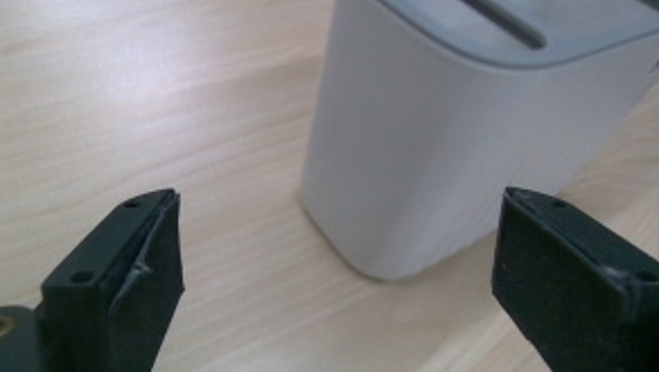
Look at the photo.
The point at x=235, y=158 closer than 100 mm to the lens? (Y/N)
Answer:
N.
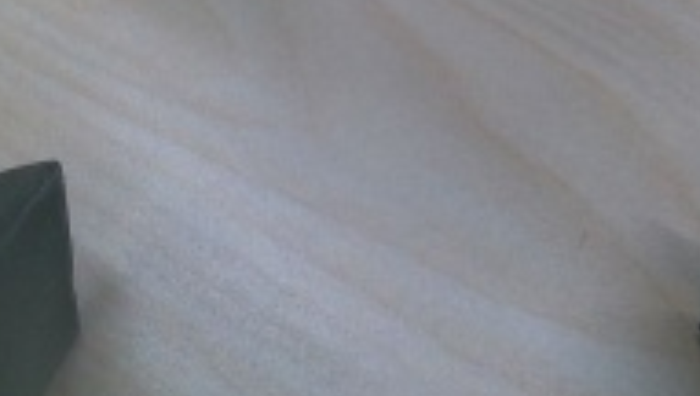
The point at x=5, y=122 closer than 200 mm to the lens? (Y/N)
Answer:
Y.
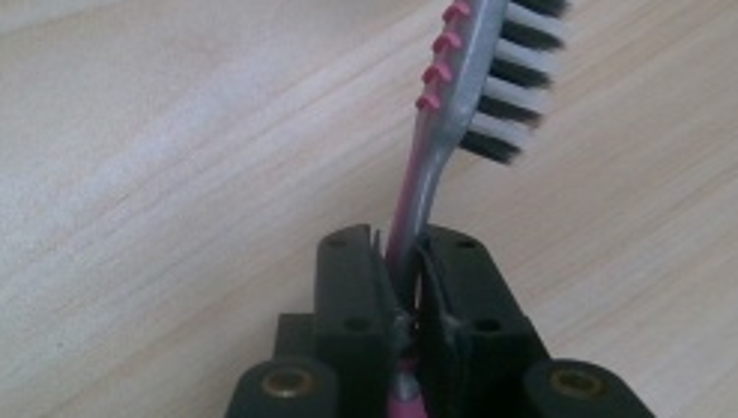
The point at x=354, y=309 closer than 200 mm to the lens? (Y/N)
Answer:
Y.
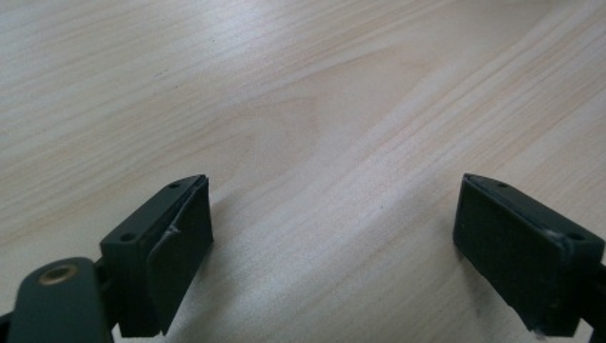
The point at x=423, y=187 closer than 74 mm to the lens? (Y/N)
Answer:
N.
